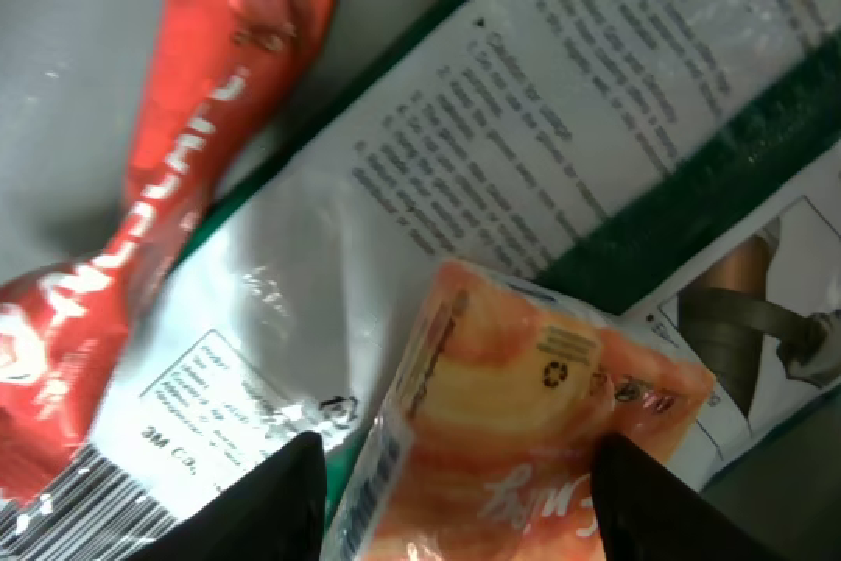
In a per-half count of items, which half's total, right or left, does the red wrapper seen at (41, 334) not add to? right
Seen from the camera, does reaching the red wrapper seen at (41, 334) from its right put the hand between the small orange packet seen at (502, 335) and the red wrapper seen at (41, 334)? yes
